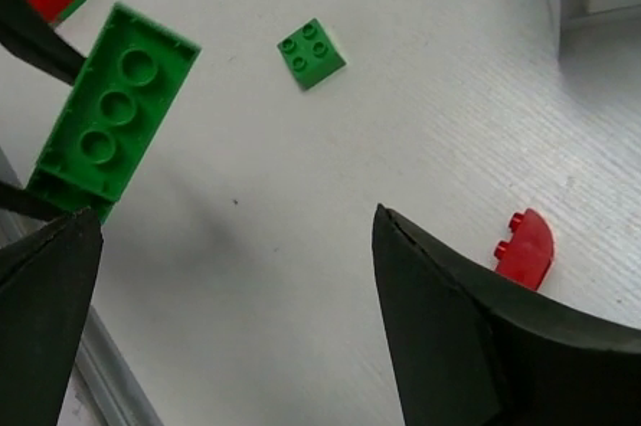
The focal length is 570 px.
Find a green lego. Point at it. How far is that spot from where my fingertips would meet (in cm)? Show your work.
Where the fingertips would meet: at (235, 220), depth ~ 14.9 cm
Green lego: at (311, 56), depth ~ 36.3 cm
Forward = object depth - fingertip depth = 36.3 - 14.9 = 21.4 cm
Right of the fingertips ~ 4.0 cm
Down from the fingertips ~ -8.2 cm
Distance = sqrt(forward**2 + right**2 + down**2) = sqrt(21.4**2 + 4.0**2 + (-8.2)**2) = 23.3 cm
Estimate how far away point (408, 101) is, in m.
0.345
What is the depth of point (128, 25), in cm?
18.3
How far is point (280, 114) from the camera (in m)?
0.385
